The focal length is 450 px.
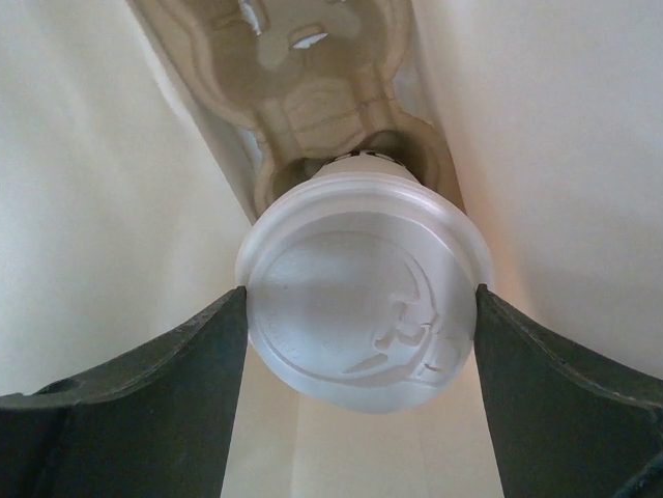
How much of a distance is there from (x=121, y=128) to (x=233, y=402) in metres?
0.158

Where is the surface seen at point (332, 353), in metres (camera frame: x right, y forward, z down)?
(0.000, 0.153, 0.036)

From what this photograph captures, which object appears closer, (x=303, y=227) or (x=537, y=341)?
(x=537, y=341)

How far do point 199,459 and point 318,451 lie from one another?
0.247m

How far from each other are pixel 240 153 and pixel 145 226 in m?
0.069

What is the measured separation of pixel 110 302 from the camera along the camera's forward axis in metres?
0.227

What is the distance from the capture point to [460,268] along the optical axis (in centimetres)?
13.8

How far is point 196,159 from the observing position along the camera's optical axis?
25.0 centimetres

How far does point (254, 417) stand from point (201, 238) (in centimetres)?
12.0

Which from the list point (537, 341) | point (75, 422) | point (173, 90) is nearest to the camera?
point (75, 422)

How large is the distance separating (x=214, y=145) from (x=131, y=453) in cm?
20.6

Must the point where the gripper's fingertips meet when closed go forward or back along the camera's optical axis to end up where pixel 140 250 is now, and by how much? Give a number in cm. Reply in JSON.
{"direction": "forward", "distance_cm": 8.5}

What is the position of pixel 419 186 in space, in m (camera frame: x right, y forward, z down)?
(0.028, 0.139, -0.020)

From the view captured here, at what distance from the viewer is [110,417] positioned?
0.067 m

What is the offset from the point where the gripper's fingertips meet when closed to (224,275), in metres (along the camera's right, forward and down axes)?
(-0.072, 0.117, -0.002)

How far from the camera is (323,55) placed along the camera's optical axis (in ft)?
0.708

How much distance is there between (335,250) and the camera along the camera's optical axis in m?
0.142

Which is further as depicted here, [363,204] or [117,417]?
[363,204]

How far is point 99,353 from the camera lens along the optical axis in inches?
8.88

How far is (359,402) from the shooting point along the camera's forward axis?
15.8 cm

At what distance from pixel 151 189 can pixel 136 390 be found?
17.9 cm

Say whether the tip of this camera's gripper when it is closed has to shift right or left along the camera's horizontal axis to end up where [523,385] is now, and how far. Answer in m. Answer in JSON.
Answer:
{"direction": "right", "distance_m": 0.033}

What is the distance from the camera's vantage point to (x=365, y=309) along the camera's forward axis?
14.7 centimetres

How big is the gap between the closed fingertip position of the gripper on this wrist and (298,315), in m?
0.022

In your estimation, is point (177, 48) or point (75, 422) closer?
point (75, 422)

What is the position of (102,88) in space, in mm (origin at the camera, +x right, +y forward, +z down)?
(-107, 217, -75)

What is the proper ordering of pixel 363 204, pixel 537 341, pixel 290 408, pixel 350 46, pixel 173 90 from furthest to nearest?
pixel 290 408 > pixel 173 90 > pixel 350 46 > pixel 363 204 > pixel 537 341
